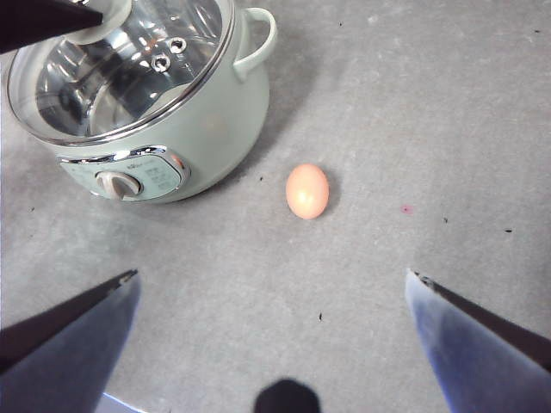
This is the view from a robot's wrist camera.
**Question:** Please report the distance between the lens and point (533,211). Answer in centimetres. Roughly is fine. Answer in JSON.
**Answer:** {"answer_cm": 35}

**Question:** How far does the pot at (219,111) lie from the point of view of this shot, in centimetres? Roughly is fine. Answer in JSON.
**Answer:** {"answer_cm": 35}

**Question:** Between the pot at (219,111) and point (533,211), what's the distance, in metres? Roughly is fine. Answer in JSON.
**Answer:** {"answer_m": 0.30}

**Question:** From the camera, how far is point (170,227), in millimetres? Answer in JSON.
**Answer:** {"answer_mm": 432}

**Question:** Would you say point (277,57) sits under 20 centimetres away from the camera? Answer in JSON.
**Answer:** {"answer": false}

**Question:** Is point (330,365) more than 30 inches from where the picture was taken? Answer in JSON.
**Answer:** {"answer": false}

